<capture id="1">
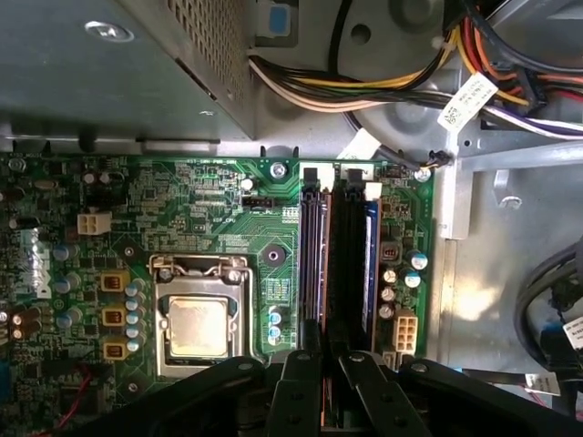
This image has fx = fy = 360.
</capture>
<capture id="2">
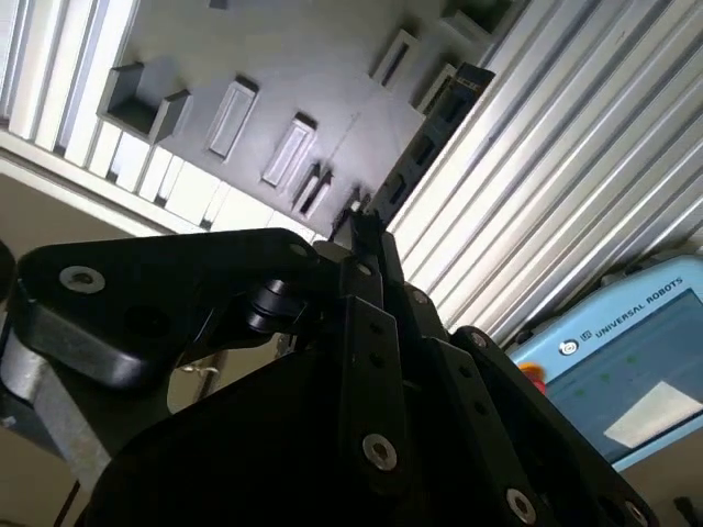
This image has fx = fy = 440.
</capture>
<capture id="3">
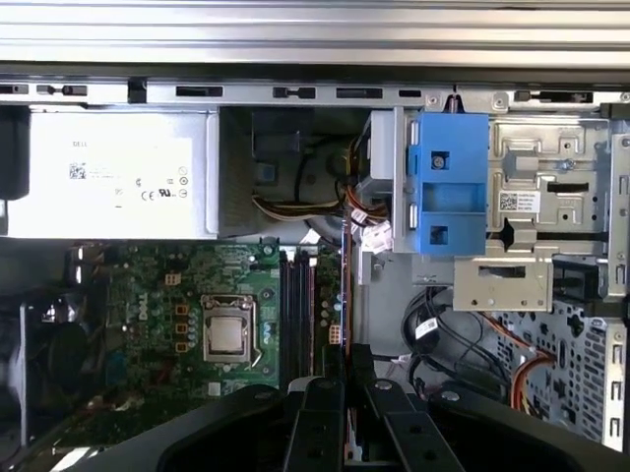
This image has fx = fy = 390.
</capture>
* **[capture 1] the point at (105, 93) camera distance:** 90 millimeters.
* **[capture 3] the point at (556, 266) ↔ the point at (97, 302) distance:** 354 millimeters.
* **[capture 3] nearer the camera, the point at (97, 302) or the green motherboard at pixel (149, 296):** The point at (97, 302).
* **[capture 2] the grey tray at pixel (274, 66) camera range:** 294 millimeters.
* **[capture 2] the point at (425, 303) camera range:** 122 millimeters.
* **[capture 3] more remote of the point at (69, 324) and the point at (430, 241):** The point at (69, 324).
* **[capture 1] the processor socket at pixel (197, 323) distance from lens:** 185 millimeters.
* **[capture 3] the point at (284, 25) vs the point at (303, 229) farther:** The point at (303, 229).
